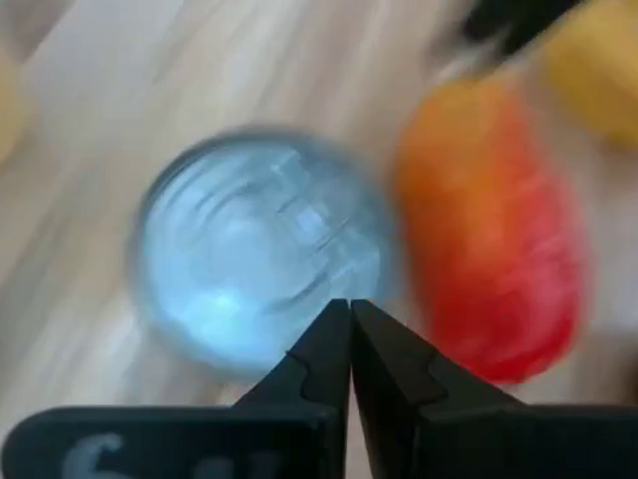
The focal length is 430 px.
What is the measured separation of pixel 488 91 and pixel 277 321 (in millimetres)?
118

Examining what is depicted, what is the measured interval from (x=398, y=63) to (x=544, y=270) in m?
0.13

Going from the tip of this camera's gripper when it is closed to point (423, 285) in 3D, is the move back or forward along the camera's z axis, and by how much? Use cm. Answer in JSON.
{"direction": "forward", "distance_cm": 5.1}

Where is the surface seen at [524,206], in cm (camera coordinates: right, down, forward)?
(7.0, -1.1, 14.8)

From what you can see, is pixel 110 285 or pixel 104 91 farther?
pixel 104 91

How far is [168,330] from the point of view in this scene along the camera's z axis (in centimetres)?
15.4

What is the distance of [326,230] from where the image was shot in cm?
16.4

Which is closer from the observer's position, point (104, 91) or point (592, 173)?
point (104, 91)

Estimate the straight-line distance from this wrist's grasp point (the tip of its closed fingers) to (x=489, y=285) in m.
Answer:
0.06

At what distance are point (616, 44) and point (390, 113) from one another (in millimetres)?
98

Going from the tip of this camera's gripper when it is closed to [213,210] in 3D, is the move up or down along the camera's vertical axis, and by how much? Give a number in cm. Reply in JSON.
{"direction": "up", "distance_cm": 3.1}

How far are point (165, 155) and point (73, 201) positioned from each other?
4.0cm

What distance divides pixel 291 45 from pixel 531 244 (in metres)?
0.14

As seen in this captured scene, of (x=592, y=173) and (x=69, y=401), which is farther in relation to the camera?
(x=592, y=173)

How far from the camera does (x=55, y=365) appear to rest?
14.6 cm

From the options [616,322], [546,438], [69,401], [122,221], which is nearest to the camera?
[546,438]

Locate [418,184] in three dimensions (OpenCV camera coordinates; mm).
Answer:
(37, -21, 164)

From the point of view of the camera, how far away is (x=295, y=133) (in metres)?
0.19

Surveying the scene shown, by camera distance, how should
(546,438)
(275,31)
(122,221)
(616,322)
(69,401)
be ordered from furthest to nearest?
(275,31) → (616,322) → (122,221) → (69,401) → (546,438)

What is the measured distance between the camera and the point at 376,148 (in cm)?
19.7

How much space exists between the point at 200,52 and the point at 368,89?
81 millimetres

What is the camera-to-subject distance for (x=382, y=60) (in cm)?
21.5

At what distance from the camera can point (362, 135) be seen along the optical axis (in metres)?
0.20

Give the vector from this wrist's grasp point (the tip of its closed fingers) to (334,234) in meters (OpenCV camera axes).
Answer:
(-0.003, -0.022, 0.054)

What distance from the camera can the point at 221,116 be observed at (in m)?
0.19

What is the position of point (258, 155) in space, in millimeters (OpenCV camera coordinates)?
(-23, -33, 167)

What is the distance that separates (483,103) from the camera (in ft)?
0.53
